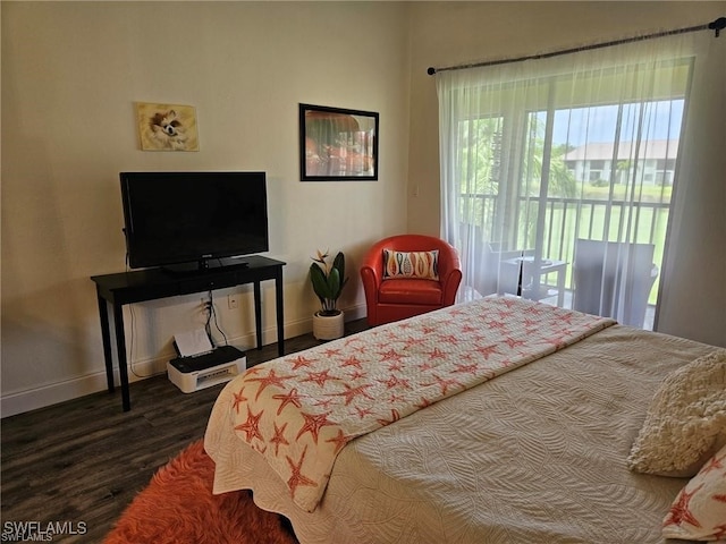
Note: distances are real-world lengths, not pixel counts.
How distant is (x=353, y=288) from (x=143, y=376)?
6.56 feet

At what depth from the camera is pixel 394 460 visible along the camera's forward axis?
1330 mm

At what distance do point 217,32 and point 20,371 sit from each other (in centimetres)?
251

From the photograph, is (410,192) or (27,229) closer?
(27,229)

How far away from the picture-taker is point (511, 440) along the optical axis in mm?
1433

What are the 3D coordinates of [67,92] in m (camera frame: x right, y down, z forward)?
(-1.71, -1.04, 2.71)

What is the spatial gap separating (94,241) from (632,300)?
3652 mm

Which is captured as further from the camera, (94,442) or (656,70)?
(656,70)

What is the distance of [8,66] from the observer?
2.51 meters

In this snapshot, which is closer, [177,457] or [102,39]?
[177,457]

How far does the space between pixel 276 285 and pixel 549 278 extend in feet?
7.19

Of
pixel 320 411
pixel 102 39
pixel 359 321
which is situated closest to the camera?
pixel 320 411

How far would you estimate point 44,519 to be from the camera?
76.5 inches

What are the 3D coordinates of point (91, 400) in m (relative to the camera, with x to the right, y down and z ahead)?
(-1.71, 0.81, 2.94)

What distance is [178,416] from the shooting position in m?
2.75

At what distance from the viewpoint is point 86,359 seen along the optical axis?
9.84 feet

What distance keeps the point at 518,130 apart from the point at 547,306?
1734 mm

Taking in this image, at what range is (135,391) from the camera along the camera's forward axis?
120 inches

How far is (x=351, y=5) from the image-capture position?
13.0 feet

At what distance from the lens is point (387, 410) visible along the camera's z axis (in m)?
1.56

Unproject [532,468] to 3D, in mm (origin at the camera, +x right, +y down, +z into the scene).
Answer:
(476, 552, 1311)

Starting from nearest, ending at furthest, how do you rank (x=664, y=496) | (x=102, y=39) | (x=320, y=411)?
(x=664, y=496), (x=320, y=411), (x=102, y=39)

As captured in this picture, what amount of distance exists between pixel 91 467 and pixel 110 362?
2.92 ft
